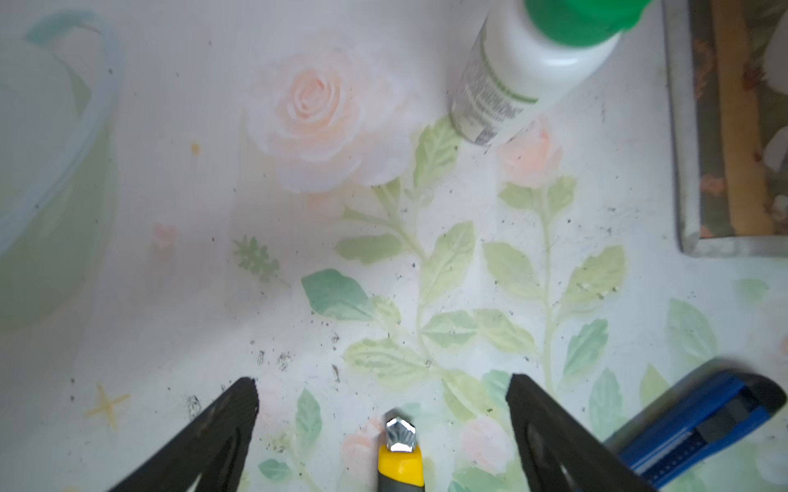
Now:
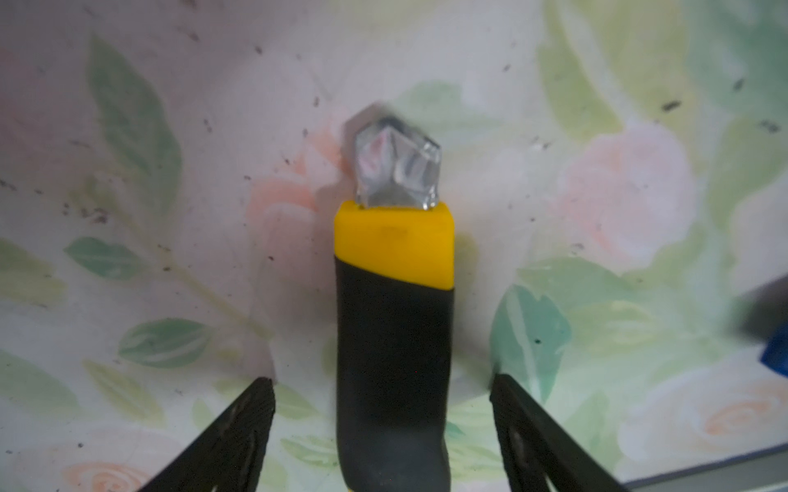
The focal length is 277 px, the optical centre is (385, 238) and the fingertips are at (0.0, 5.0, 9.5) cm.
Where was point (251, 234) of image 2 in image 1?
[341, 457]
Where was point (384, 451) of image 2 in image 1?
out of view
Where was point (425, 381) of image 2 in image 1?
out of view
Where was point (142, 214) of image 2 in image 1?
[298, 449]
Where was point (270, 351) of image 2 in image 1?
out of view
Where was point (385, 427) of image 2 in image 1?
out of view
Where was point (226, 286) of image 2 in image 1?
[325, 483]
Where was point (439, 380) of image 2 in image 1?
out of view
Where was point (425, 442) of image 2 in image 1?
out of view
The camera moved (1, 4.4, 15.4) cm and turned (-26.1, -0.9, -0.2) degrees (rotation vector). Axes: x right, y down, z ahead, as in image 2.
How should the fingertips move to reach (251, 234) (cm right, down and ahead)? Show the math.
In image 1: (341, 457)
Lens distortion: small
Without the rotation = (341, 457) rotated by (26.1, 0.9, 0.2) degrees = (353, 298)
Shift in x = 353 - 251 = 102 px
Pixels from centre = 353 - 385 = -32 px
Depth = (focal length * move right - pixels from centre * move ahead) / shift = (277 * 1 - (-32) * 15.4) / 102 = (277 - (-492.8)) / 102 = 769.8 / 102 = 7.5 cm
Right of the camera = (x - centre x) * depth / focal length = (251 - 385) * 7.5 / 277 = -3.6 cm
Down from the camera = (y - centre y) * depth / focal length = (234 - 238) * 7.5 / 277 = -0.1 cm
Offset = (right, down, depth) - fingertips = (-3.6, -0.1, 7.5) - (0.0, 5.0, 9.5) = (-3.6, -5.1, -2.0) cm
Is that point where the fingertips would close? no
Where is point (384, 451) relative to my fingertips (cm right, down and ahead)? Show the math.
In image 1: out of view, so can't triangulate
Depth by eye ~ 8.4 cm
Right of the camera ~ 0.0 cm
Down from the camera ~ 6.1 cm
Offset = (right, down, depth) - fingertips = (0.0, 6.1, 8.4) - (0.0, 5.0, 9.5) = (0.0, 1.1, -1.1) cm
Is that point where the fingertips would close? yes
